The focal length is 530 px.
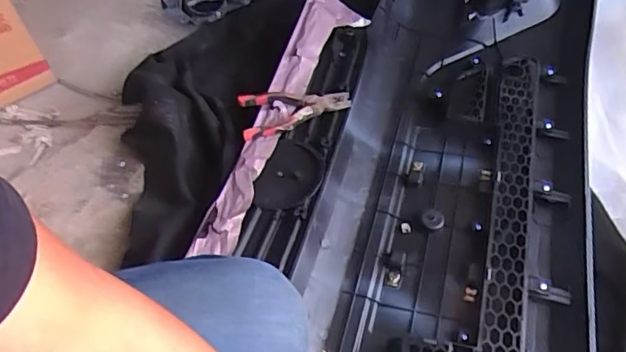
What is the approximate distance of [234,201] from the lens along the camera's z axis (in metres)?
0.84

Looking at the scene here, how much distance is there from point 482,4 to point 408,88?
256 mm

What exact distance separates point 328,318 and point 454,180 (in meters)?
0.33

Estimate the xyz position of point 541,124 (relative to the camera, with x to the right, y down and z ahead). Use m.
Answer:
(0.399, -0.089, 0.934)

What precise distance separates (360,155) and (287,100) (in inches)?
6.47

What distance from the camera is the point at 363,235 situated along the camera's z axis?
853mm

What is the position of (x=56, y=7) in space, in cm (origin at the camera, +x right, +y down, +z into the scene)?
(-69.6, -45.7, 143.8)

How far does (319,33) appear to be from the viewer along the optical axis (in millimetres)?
1053

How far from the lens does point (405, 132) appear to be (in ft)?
3.20

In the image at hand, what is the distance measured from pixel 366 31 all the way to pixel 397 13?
0.397ft

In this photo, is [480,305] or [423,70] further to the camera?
[423,70]

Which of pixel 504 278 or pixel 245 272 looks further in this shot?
pixel 504 278

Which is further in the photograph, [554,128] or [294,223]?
[554,128]

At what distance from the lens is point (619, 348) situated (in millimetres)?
710

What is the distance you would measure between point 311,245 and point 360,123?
0.870ft

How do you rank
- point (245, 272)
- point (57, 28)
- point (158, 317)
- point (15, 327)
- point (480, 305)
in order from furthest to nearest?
1. point (57, 28)
2. point (480, 305)
3. point (245, 272)
4. point (158, 317)
5. point (15, 327)

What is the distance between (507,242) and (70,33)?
1162mm

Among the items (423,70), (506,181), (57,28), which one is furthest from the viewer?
(57,28)

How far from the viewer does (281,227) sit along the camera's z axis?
804mm

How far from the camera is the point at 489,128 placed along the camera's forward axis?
36.86 inches

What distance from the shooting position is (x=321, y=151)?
35.22 inches

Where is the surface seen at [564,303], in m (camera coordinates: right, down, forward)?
(0.354, 0.180, 0.756)

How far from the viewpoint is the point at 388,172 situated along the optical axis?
36.48 inches
